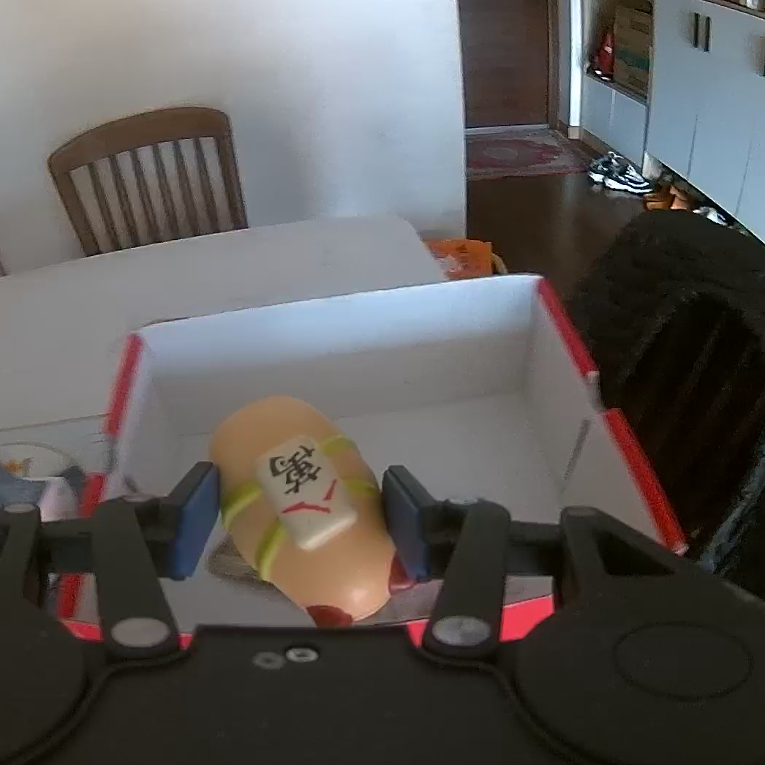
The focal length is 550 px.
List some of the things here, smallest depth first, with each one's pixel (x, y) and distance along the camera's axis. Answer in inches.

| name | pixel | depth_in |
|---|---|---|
| white red box | [485, 388] | 15.4 |
| brown wooden chair | [166, 175] | 48.2 |
| orange snack bag | [458, 259] | 51.3 |
| shoe | [662, 198] | 76.5 |
| shoe | [611, 170] | 83.9 |
| red doormat | [509, 153] | 99.0 |

